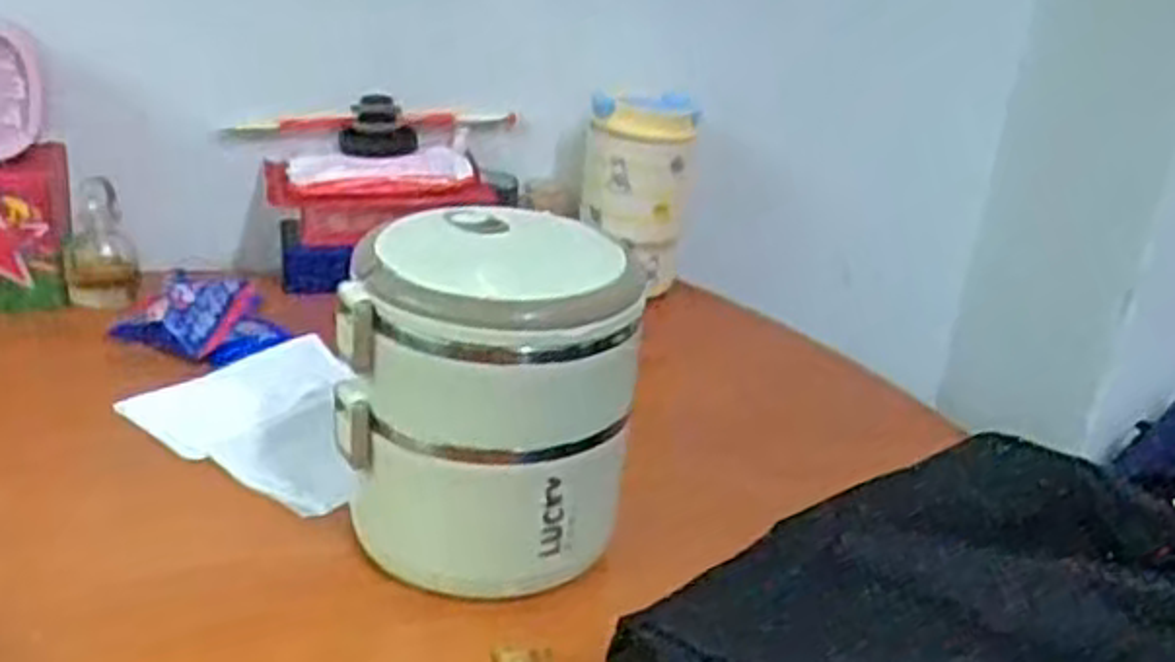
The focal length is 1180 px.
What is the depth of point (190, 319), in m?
0.803
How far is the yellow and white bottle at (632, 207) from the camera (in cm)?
98.0
